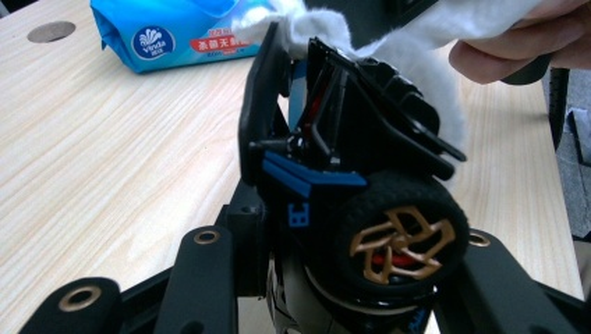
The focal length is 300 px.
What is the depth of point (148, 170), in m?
0.221
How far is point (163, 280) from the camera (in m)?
0.070
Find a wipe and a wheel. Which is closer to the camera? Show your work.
Wipe: pixel (163, 34), depth ≈ 26.3 cm
Wheel: pixel (396, 234), depth ≈ 6.2 cm
Compare the depths: 6.2 < 26.3
Closer: wheel
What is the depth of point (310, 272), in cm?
7.2
